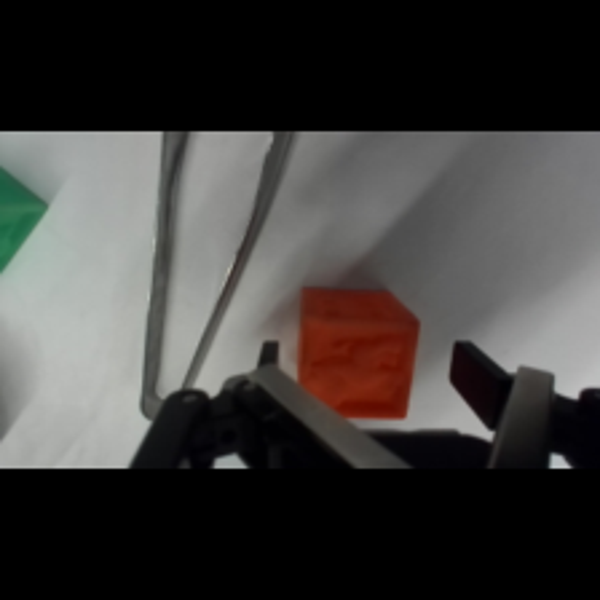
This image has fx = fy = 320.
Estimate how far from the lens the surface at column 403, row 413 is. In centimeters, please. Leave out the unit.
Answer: 16.7
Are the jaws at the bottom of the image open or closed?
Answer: The jaws are open.
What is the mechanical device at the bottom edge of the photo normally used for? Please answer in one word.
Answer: Gripping
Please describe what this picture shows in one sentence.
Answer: The picture shows an orange-red cube near the jaws of a black and grey gripper on a white surface, with a thin V-shaped metallic object and part of a green object to the left.
